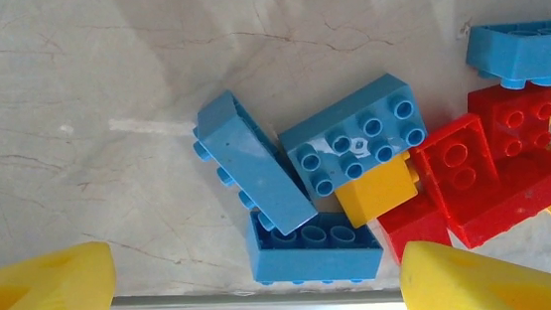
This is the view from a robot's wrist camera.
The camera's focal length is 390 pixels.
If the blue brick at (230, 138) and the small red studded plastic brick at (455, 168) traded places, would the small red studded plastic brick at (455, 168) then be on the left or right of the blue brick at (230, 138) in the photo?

left

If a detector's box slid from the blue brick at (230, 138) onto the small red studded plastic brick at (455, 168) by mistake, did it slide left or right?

right

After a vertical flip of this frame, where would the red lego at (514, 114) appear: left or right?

right

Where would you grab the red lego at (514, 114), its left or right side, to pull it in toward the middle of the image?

left

